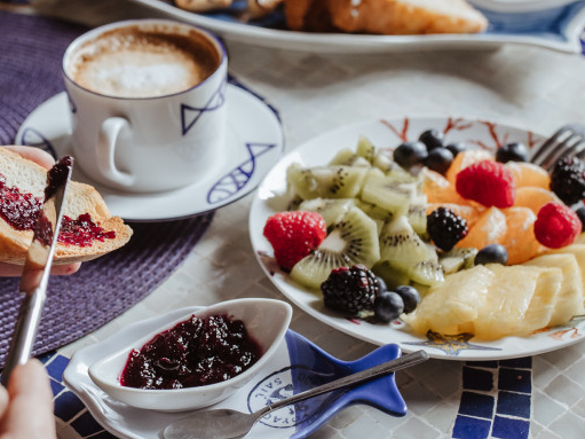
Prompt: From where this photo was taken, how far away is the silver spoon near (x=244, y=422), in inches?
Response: 18.1

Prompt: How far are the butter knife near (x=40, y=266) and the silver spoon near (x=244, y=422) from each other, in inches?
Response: 4.7

